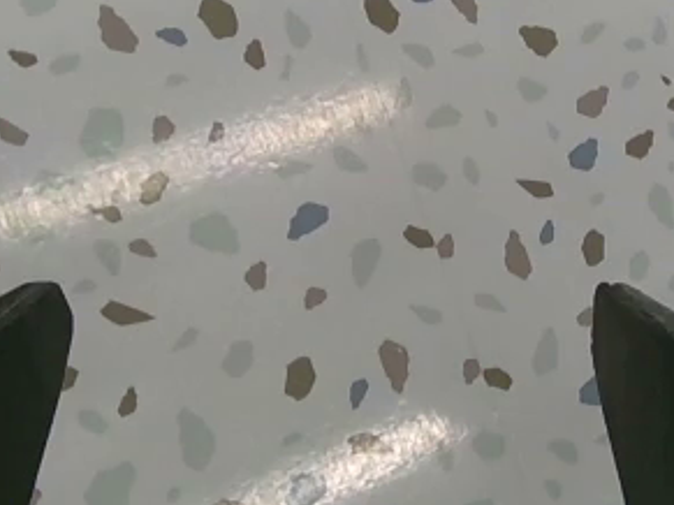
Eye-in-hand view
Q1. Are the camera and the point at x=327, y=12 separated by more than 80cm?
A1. no

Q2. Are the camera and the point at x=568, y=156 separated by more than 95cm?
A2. no

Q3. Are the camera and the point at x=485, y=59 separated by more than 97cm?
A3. no

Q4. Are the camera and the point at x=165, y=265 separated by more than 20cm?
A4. yes

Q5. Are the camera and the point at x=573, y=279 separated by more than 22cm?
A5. yes

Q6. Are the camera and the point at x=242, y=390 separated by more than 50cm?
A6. no

